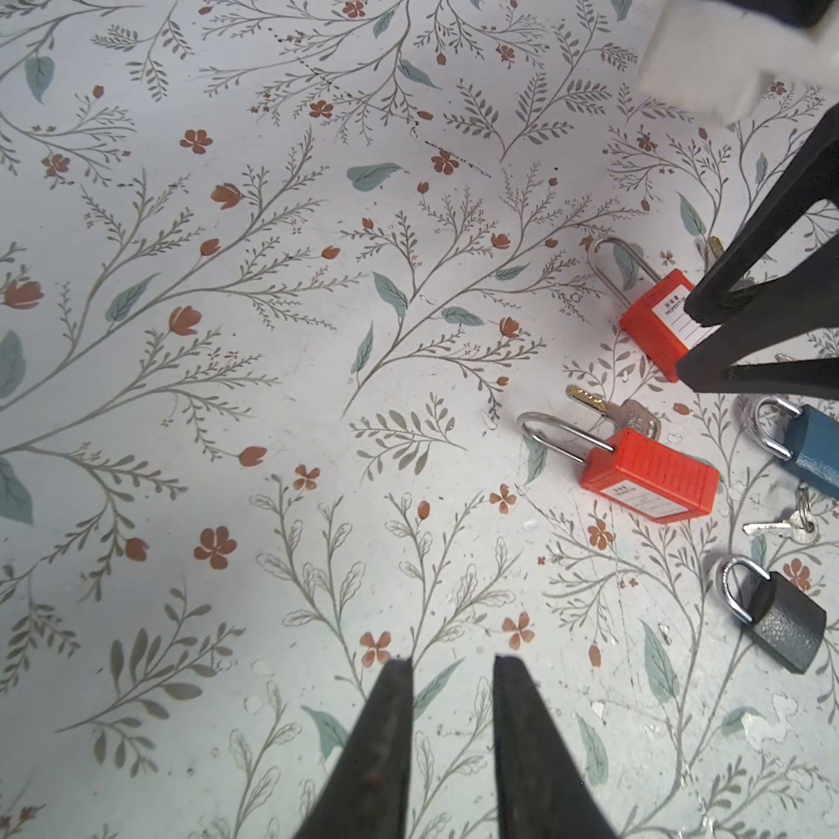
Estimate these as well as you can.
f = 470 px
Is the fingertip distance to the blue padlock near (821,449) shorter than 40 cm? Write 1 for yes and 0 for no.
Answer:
1
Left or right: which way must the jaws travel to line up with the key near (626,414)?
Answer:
Right.
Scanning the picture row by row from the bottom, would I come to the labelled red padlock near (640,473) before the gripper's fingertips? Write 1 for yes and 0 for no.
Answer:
0.
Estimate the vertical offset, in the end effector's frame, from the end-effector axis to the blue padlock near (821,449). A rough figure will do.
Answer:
Down: 4 cm.
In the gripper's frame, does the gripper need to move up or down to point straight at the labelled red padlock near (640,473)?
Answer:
Down.
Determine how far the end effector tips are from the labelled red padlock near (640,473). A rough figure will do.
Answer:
~13 cm.
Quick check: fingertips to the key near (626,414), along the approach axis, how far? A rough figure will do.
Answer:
~16 cm.
